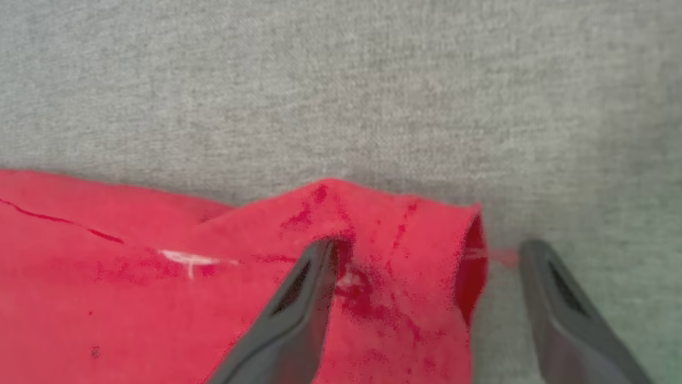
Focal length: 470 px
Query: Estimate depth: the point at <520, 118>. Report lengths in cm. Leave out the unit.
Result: 9
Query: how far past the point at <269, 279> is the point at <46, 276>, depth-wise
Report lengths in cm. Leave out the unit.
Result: 5
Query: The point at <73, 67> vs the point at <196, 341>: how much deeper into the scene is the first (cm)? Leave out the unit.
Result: 4
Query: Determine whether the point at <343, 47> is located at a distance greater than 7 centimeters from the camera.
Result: yes
